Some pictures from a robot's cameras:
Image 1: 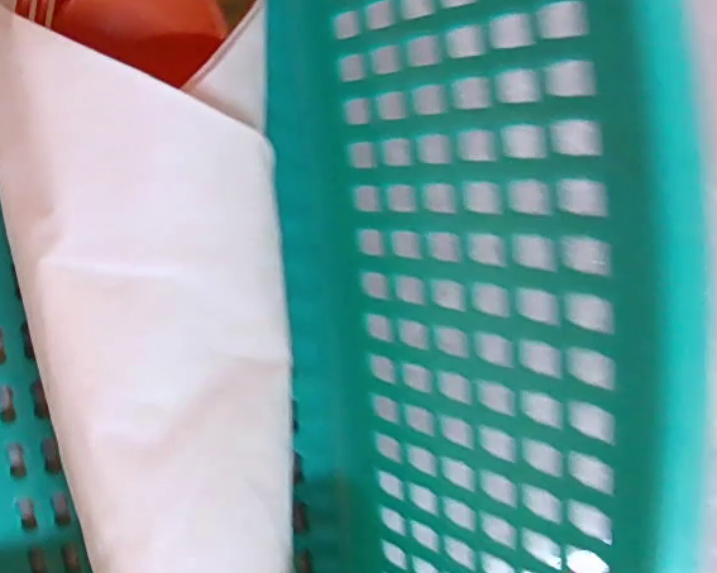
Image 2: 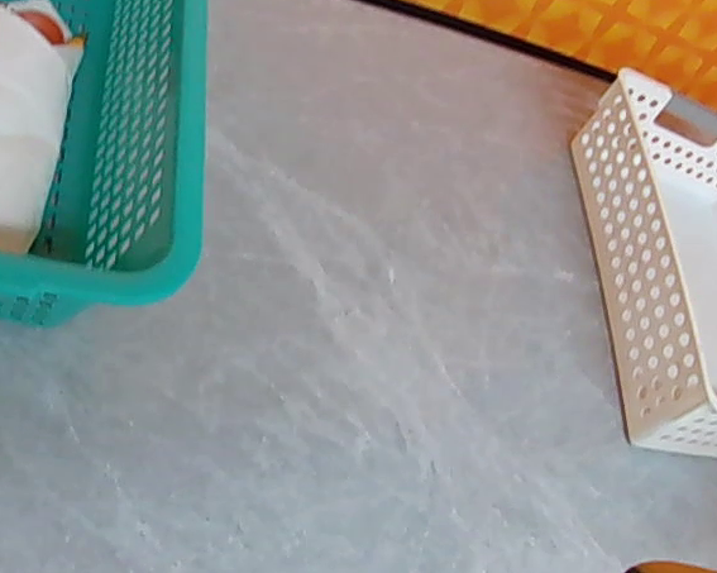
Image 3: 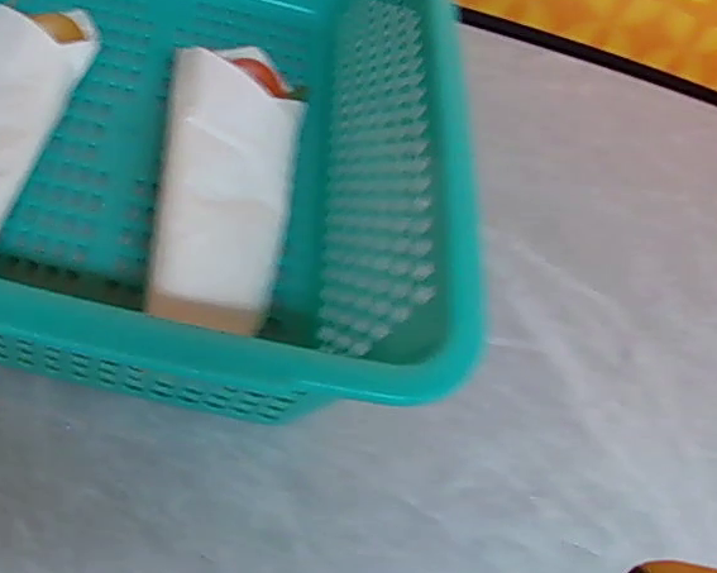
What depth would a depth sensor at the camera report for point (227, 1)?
About 49.7 cm.

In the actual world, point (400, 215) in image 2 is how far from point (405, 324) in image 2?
Roughly 8.0 cm.

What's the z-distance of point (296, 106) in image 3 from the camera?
Around 44.1 cm.

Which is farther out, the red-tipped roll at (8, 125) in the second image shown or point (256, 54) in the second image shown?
Point (256, 54) in the second image shown is further.

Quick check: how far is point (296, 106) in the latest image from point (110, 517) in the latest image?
approx 23.6 cm

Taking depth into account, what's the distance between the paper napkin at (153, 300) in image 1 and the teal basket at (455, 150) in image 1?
approx 7.2 cm

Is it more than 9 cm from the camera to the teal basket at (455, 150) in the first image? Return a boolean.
True

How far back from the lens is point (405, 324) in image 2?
50.7 cm, roughly.

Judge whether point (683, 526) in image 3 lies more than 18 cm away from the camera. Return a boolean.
True

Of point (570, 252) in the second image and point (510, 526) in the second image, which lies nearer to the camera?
It's point (510, 526) in the second image.

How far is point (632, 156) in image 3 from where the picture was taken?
That's 55.0 cm.

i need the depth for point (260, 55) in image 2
Maybe 56.9 cm.

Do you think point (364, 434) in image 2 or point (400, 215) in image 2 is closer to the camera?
That's point (364, 434) in image 2.

